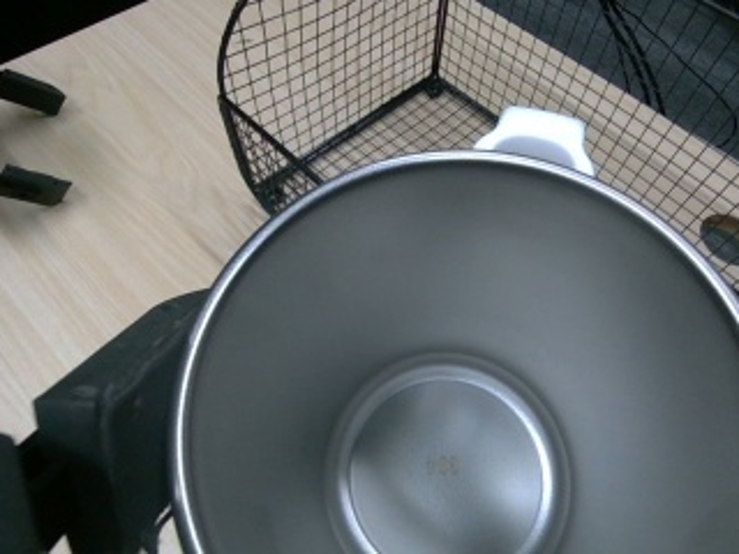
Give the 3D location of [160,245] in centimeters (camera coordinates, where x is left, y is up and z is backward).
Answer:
(14.9, 2.2, -37.2)

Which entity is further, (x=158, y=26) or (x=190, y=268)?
(x=158, y=26)

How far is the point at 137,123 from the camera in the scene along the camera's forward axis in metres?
0.430

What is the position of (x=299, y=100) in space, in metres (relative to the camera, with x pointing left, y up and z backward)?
(0.060, 0.154, -0.442)

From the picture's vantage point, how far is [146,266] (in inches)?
14.29

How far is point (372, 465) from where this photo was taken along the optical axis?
95 mm

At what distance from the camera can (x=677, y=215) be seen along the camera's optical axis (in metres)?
0.384

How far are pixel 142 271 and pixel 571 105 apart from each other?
382 mm

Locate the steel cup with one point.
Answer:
(476,370)

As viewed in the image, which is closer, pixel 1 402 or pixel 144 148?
pixel 1 402

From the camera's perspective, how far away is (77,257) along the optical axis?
36.6 centimetres

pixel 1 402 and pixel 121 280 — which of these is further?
pixel 121 280

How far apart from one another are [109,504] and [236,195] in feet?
1.154

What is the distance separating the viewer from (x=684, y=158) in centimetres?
41.0

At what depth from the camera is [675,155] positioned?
0.389m

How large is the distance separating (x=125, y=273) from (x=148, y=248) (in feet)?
0.078

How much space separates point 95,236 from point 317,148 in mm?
174

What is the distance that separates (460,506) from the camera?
0.090 metres
